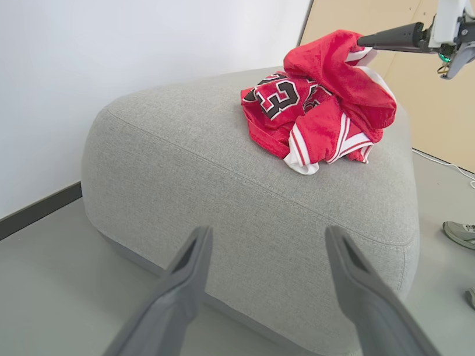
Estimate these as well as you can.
viewer distance to the red garment: 14.5in.
width of the red garment: 7.4in.
